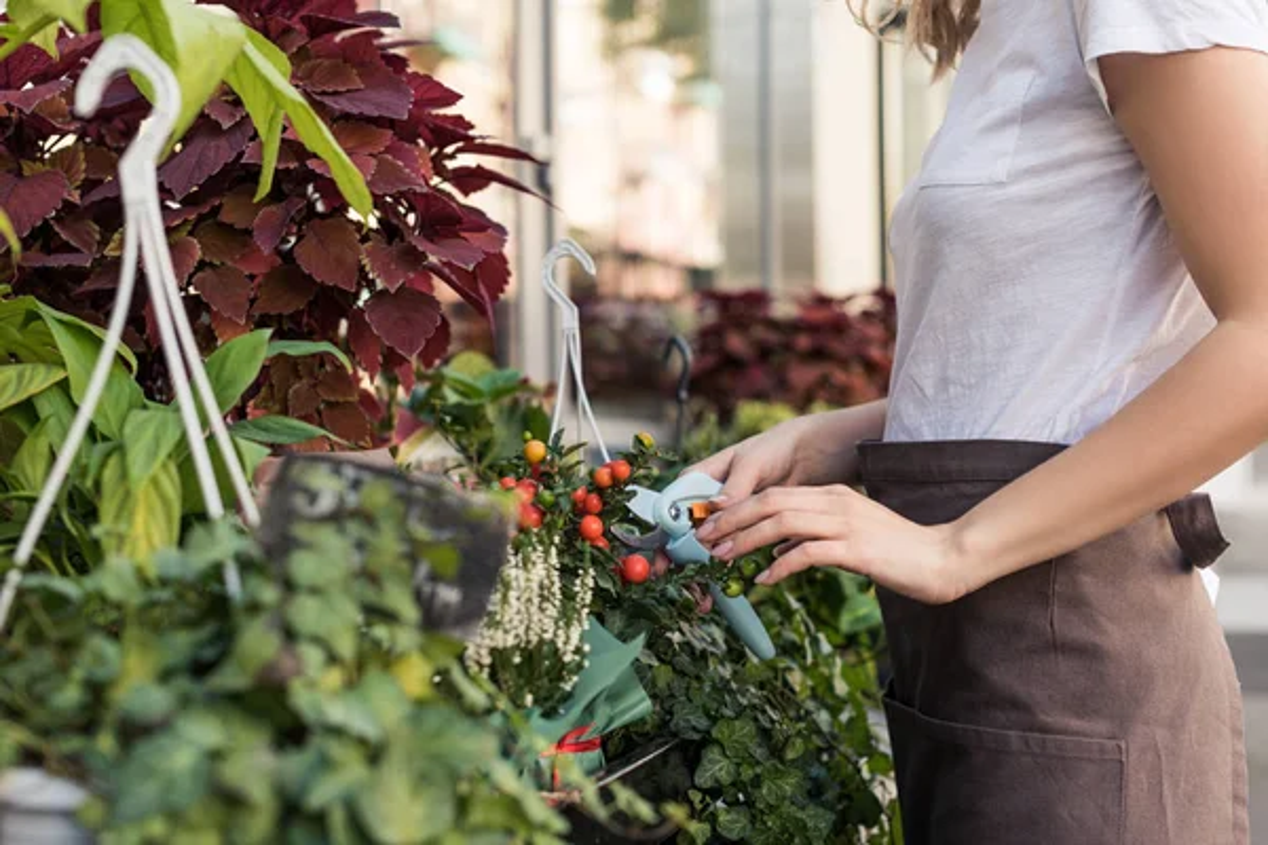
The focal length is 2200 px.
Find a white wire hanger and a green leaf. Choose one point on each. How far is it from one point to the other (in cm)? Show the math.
White wire hanger: pixel (569, 341), depth: about 161.9 cm
Green leaf: pixel (305, 121), depth: about 123.7 cm
Offset in the image plane: about 17.6 cm
Depth offset = 161.9 - 123.7 = 38.2 cm
Straight-line distance = sqrt(offset in the image plane^2 + depth offset^2) = sqrt(17.6^2 + 38.2^2) = 42.1 cm
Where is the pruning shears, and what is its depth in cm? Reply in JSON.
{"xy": [692, 550], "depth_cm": 147.9}
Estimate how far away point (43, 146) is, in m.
1.662
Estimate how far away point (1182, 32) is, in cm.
132.6
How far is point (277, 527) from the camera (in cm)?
110.4
